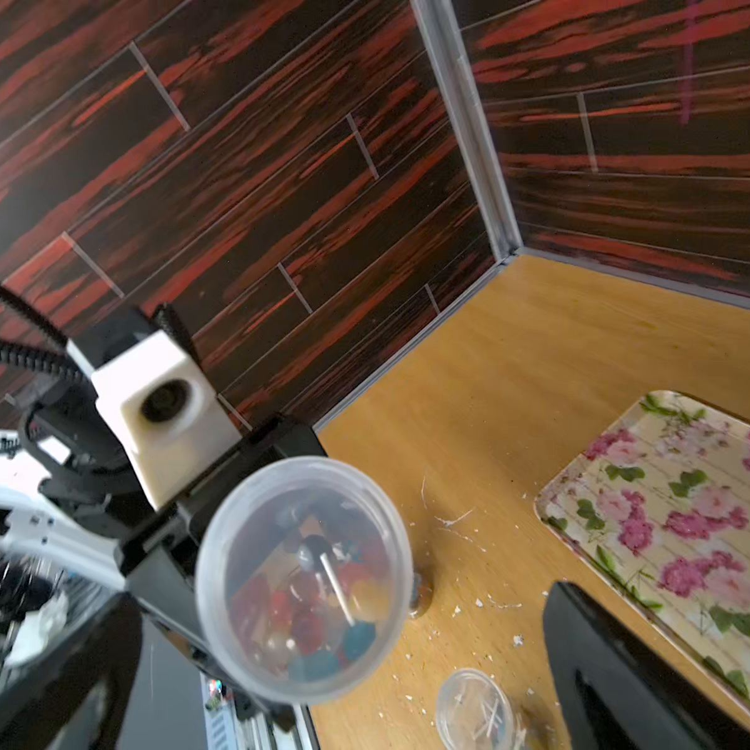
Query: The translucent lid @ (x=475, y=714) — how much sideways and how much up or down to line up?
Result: 102 mm right, then 263 mm down
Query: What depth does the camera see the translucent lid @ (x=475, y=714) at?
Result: 311 mm
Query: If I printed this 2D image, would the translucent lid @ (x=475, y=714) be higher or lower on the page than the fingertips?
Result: lower
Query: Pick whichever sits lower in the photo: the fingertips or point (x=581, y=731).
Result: point (x=581, y=731)
